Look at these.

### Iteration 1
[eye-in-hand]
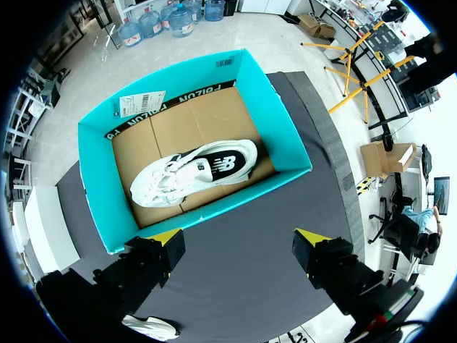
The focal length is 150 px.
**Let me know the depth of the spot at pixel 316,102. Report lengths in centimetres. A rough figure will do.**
42

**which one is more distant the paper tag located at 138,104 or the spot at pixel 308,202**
spot at pixel 308,202


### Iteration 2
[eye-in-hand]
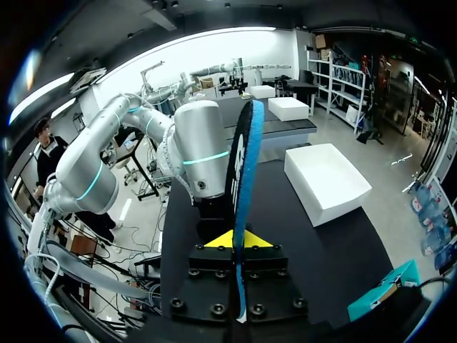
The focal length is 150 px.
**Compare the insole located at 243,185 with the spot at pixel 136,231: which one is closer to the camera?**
insole located at 243,185

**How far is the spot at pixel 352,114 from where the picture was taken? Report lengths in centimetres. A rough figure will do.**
244


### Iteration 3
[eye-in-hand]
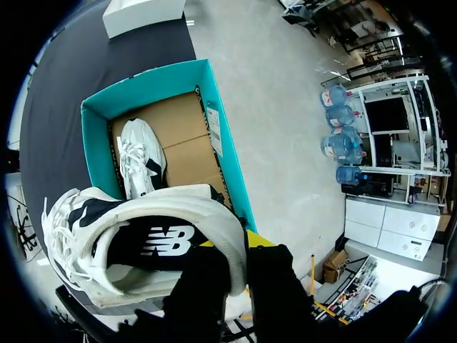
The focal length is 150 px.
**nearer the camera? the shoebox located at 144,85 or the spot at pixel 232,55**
shoebox located at 144,85


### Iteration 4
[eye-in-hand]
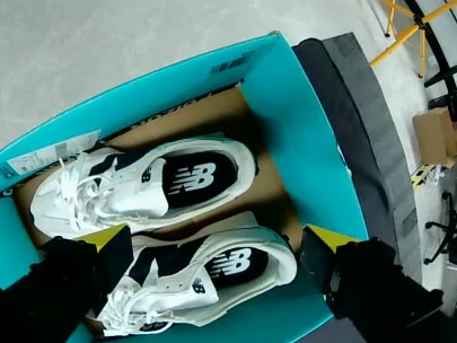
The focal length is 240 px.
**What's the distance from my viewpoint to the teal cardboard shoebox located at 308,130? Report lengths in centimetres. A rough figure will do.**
22

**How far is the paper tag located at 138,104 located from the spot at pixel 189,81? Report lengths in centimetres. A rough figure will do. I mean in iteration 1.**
13

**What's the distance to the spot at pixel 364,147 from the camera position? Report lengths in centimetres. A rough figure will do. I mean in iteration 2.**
213

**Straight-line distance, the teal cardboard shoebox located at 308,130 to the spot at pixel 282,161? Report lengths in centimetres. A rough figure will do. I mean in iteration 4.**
9

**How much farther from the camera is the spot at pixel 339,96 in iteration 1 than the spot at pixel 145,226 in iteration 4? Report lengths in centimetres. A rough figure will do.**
112

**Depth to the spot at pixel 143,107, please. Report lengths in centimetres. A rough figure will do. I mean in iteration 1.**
30

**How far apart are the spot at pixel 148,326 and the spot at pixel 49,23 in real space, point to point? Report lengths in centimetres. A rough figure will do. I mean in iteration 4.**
151

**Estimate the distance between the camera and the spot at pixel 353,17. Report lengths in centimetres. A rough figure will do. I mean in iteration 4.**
129

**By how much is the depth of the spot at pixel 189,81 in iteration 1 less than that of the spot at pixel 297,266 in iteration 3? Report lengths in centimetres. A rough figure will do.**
144

